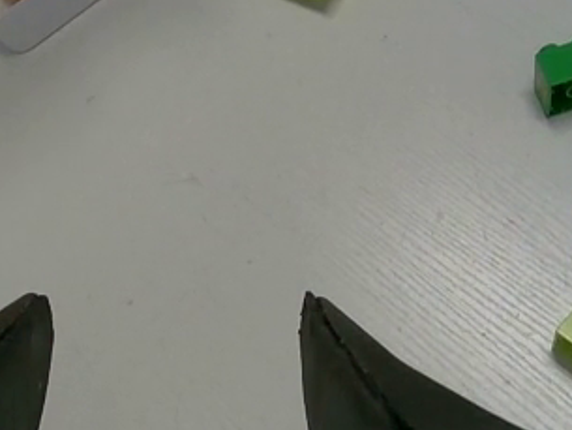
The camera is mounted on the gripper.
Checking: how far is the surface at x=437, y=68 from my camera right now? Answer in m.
0.410 metres
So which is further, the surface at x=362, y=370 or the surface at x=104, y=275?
The surface at x=104, y=275
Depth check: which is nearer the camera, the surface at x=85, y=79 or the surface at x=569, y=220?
The surface at x=569, y=220
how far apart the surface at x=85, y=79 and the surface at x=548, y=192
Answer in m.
0.292 metres
